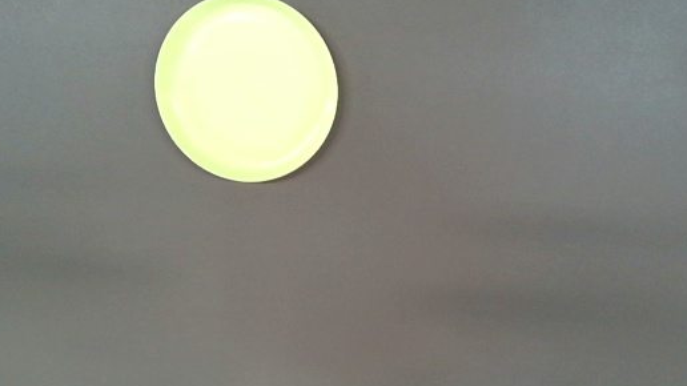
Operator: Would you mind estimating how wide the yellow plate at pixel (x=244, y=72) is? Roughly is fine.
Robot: Approx. 187 millimetres
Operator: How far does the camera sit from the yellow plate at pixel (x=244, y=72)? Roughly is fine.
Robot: Approx. 532 millimetres
